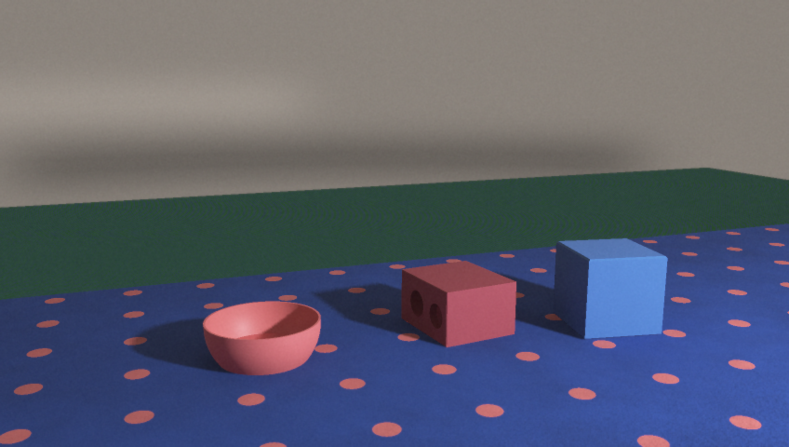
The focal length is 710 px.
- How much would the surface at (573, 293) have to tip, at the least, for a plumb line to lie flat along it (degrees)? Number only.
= 0
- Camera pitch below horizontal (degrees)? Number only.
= 12
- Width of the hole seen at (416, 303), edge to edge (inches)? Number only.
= 0.7
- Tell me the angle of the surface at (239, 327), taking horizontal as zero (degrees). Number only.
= 71
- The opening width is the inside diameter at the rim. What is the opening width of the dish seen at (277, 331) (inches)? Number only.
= 2.8
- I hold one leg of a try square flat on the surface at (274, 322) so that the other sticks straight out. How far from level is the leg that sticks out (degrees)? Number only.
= 18
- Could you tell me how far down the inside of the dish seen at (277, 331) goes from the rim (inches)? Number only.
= 0.8
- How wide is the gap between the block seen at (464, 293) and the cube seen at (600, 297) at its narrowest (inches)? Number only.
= 1.7
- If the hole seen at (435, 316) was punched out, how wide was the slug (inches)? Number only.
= 0.7
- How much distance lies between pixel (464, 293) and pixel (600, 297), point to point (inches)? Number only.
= 3.6
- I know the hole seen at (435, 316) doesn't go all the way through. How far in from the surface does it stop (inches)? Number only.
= 0.2
